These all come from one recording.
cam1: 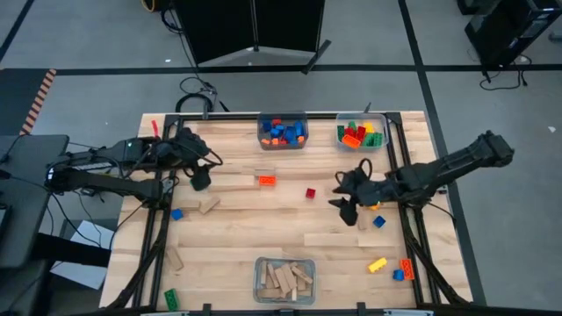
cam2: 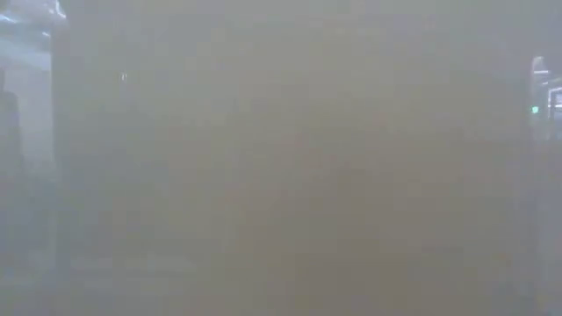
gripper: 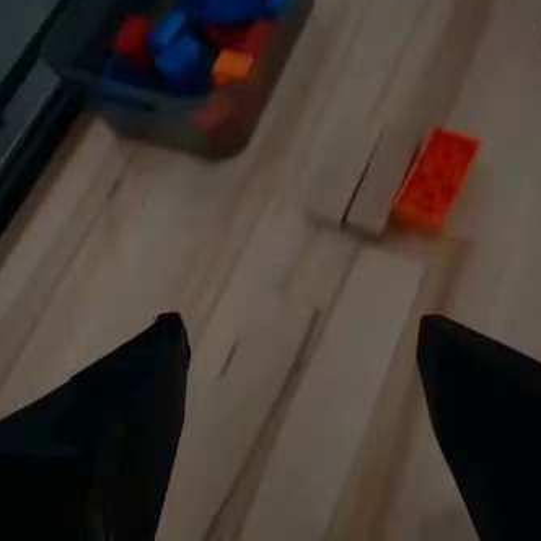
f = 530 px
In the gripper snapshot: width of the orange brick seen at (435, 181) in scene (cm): 3.4
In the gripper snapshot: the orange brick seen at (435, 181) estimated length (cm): 7.0
